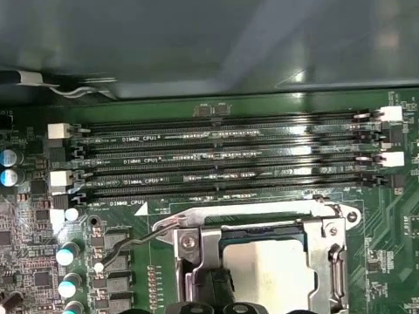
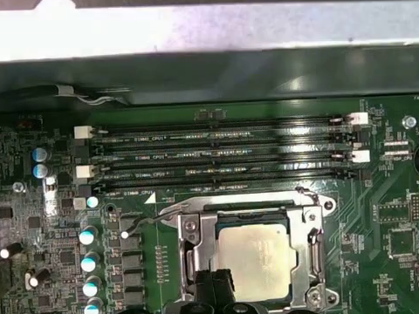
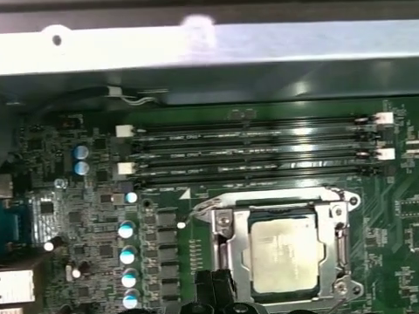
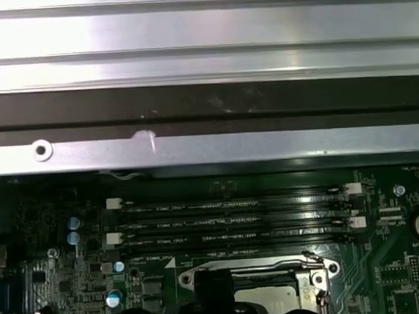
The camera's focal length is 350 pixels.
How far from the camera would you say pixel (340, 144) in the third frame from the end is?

It's about 20.2 cm away.

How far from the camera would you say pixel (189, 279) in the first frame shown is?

I'd say 16.5 cm.

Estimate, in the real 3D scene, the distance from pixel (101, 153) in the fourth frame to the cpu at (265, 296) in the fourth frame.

Best guess: 17.3 cm.

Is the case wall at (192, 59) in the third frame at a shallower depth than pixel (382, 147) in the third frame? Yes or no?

yes

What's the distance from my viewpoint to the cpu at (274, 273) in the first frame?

Approximately 16.6 cm.

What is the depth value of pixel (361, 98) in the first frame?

Somewhere near 17.5 cm.

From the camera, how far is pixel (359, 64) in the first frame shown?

I'd say 12.5 cm.

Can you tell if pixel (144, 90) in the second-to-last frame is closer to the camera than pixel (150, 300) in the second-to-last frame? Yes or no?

yes

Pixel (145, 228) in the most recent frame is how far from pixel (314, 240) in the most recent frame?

It's about 11.0 cm.

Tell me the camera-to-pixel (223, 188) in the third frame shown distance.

Maybe 21.1 cm.

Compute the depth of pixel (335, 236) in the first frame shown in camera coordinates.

Roughly 17.2 cm.

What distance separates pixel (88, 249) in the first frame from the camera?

16.5 cm, roughly.

